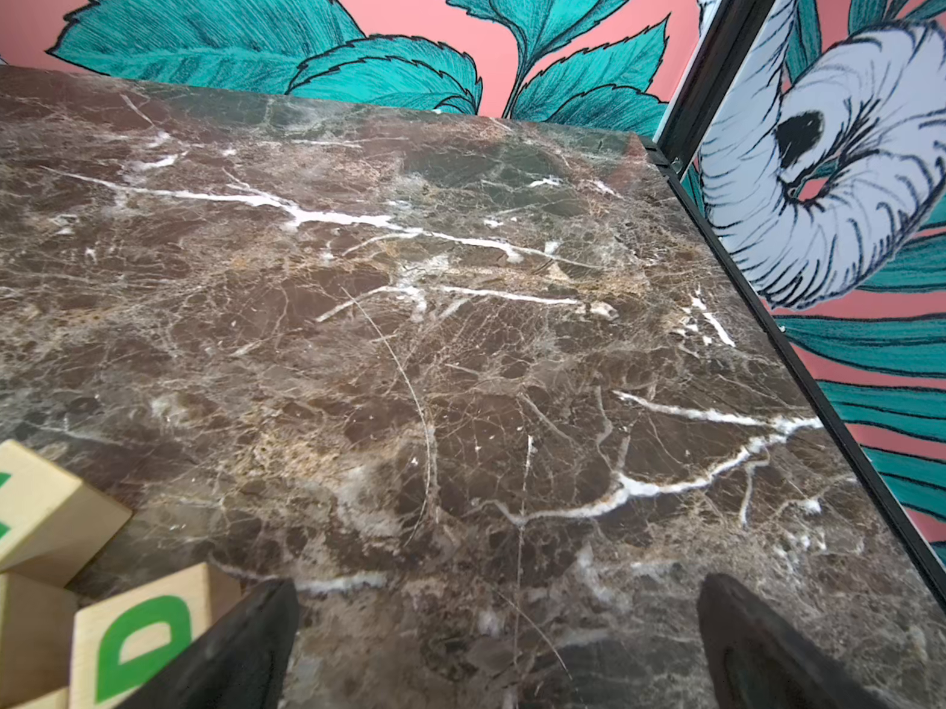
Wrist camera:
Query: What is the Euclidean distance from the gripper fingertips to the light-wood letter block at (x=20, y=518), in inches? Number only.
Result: 5.3
